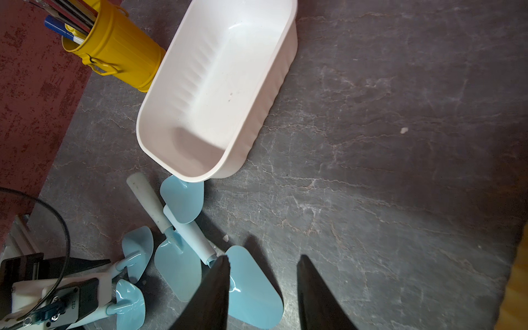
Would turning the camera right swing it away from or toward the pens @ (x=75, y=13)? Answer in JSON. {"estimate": "away from"}
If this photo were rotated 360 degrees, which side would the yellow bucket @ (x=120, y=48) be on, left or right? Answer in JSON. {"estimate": "left"}
